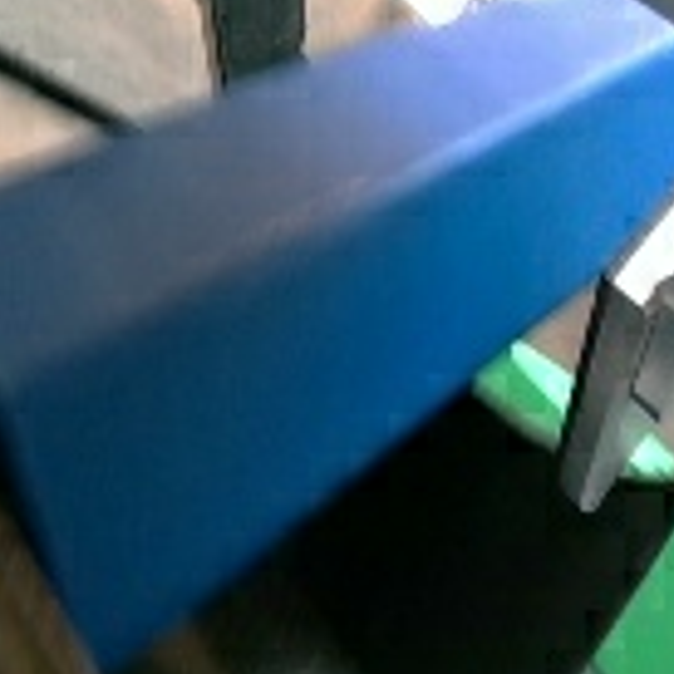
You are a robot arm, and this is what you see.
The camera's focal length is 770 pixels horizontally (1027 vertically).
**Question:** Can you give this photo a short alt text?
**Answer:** Blurry close-up of a long blue object

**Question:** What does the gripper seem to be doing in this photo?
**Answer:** Handling or reaching for an object

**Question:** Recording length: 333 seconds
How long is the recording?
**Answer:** 333 seconds

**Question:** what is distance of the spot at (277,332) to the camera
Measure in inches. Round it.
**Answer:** 4 inches

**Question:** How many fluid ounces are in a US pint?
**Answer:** 16 fluid ounces

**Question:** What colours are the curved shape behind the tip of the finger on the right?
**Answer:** Green and white

